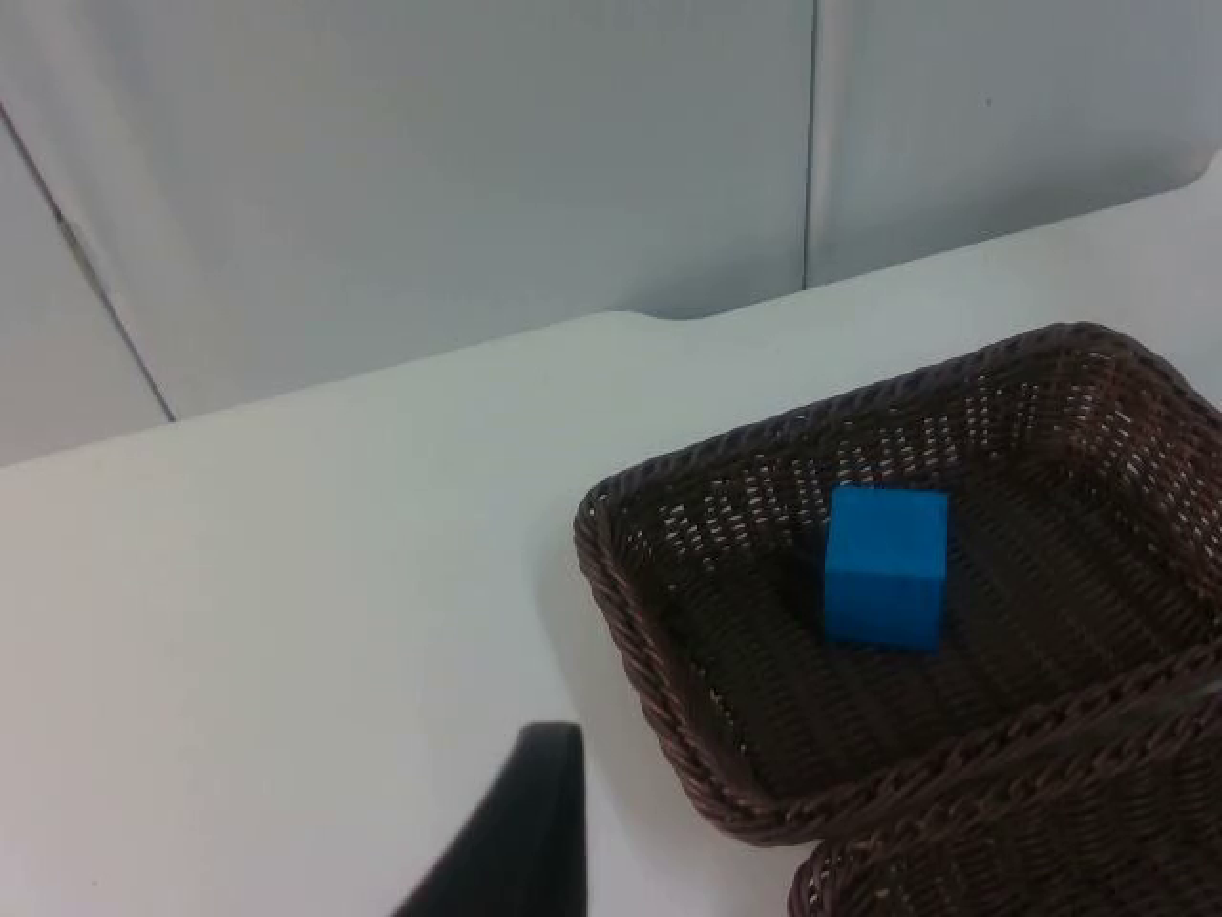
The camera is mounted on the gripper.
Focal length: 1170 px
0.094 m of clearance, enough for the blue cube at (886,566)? yes
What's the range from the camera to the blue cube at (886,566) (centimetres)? ~49.0 cm
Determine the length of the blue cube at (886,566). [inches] ~2.8 in
